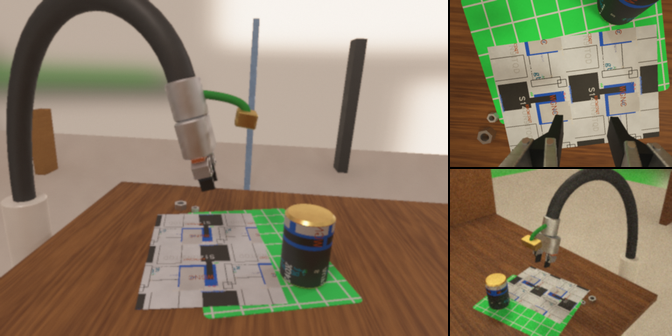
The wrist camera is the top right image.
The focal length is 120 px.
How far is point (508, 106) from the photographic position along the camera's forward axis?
9.51 inches

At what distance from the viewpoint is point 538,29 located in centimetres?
21.6

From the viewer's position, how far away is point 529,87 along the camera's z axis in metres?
0.232

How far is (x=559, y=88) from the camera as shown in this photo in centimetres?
22.8

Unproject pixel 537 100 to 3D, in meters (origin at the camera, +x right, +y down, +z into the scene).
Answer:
(-0.043, 0.032, 0.235)

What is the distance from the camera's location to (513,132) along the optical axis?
249 millimetres

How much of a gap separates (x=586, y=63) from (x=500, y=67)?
155 mm

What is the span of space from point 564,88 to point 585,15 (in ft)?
0.433

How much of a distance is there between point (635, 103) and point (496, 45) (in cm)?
27.4

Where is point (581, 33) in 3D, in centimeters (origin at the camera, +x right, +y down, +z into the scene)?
(3.5, -8.7, 21.0)

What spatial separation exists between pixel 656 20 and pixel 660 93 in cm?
13.1

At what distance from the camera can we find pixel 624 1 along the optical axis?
0.432ft

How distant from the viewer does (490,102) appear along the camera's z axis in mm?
245

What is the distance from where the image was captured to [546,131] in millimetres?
243

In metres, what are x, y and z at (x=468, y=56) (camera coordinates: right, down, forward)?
(-0.164, -0.047, 0.236)

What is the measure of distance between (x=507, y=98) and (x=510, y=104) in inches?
0.49

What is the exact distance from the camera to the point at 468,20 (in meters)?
0.225
